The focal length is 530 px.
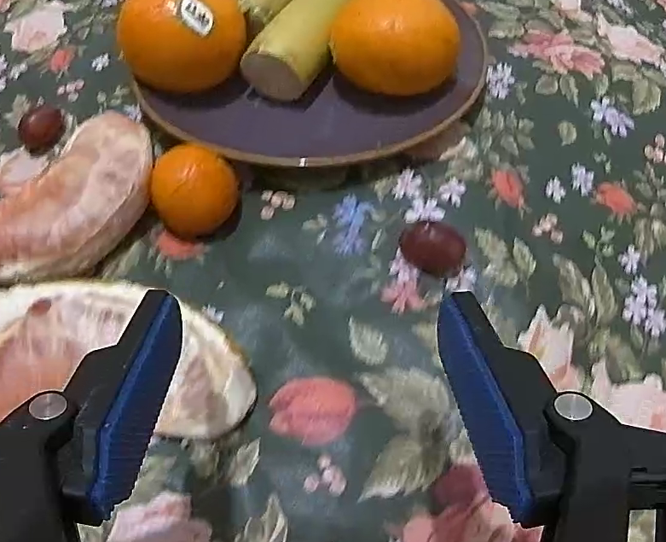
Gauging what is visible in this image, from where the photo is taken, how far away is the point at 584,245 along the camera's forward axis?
221mm

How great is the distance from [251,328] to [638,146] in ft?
0.75

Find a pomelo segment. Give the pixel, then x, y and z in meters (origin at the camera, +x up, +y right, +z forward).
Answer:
(41, 352), at (-0.032, -0.100, 0.163)

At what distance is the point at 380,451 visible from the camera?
0.17 m

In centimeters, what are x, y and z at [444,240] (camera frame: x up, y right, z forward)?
(1.1, 4.3, 19.9)

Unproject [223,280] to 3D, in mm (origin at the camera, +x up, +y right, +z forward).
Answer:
(-4, -42, 201)

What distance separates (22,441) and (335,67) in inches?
9.64

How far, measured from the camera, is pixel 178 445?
16.7 cm

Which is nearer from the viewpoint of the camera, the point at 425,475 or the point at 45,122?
the point at 425,475

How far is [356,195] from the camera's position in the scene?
22.3cm

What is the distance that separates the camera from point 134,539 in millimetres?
146

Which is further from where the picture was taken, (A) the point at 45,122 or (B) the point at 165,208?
(A) the point at 45,122

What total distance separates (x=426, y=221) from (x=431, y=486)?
10.0cm

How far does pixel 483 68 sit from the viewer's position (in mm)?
245

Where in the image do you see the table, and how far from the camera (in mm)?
(661, 206), 240 mm

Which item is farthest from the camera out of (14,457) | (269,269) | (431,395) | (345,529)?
(269,269)

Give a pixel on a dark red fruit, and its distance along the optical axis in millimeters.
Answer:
[431, 245], 200 millimeters

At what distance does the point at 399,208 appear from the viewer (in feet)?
0.72

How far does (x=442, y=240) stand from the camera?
0.655 feet

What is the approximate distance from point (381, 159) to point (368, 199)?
2.4cm
